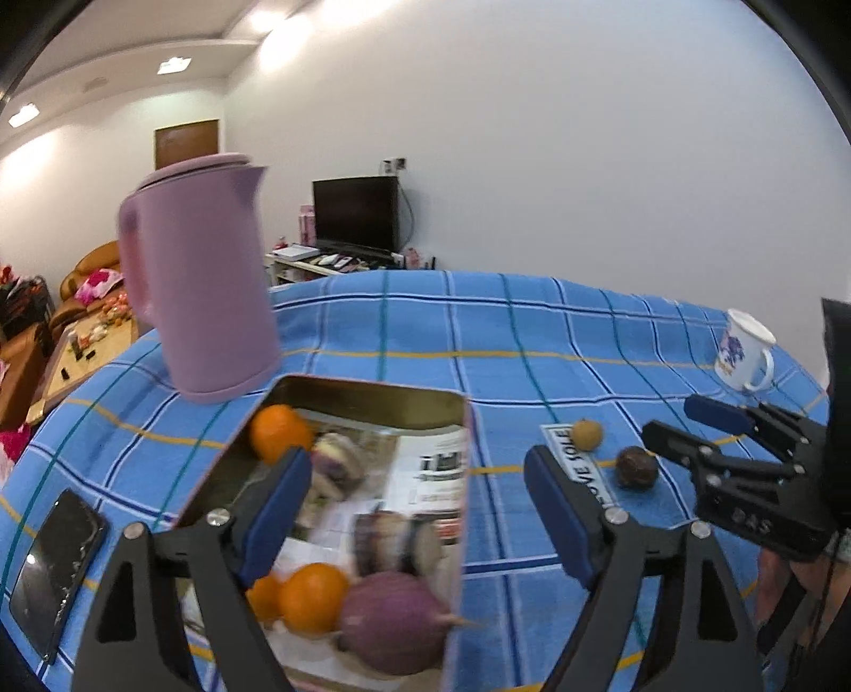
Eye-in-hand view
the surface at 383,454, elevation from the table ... 0 millimeters.
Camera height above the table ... 188 millimeters.
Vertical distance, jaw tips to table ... 87 millimeters.
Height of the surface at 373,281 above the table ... 52 millimeters.
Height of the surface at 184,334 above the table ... 70 millimeters.
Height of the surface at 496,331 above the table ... 16 millimeters.
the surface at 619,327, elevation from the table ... 24 millimeters.
